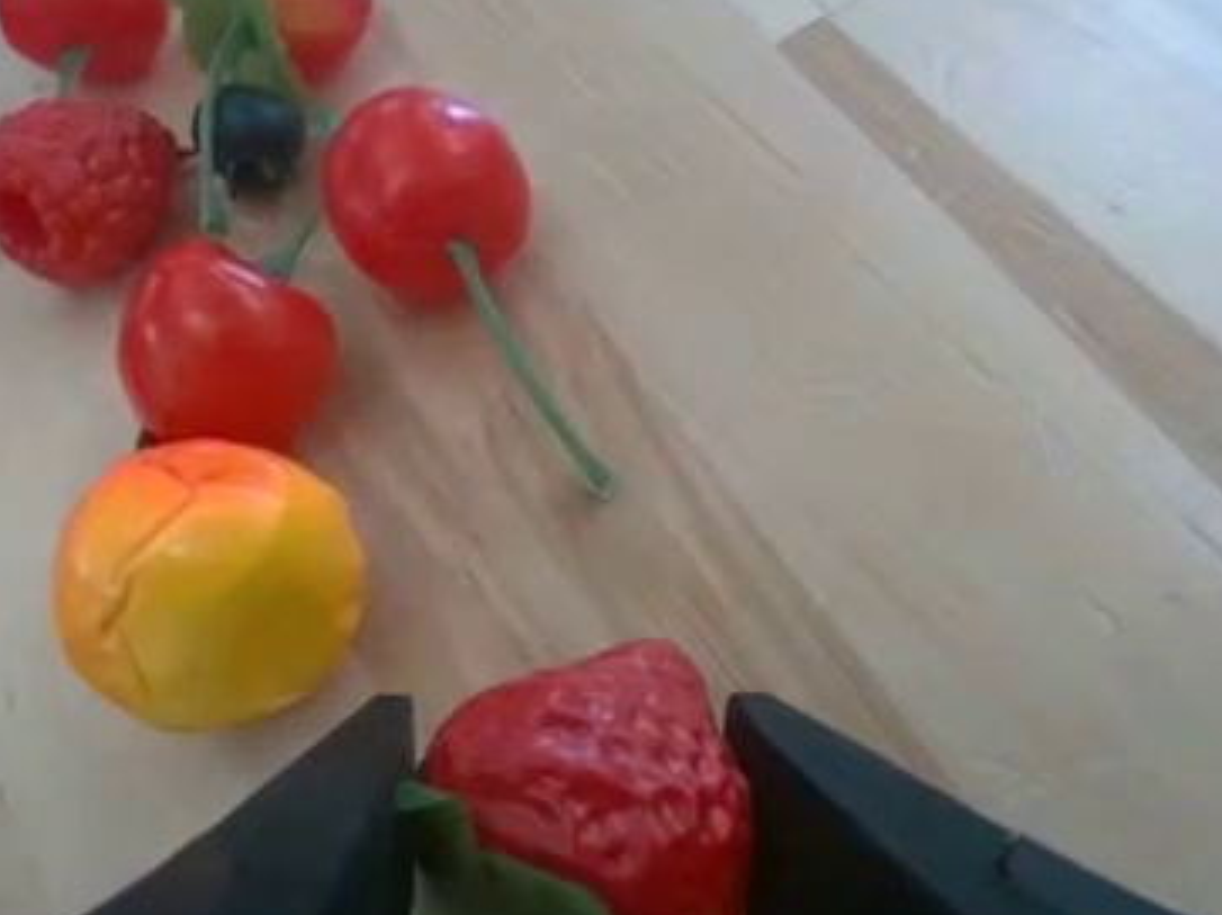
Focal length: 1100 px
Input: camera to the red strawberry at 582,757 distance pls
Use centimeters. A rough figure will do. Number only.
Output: 9
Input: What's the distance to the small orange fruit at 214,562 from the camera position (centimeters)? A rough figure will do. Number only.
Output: 10
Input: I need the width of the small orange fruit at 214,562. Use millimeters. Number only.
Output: 30
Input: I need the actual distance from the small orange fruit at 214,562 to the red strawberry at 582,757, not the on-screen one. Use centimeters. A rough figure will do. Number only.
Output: 4
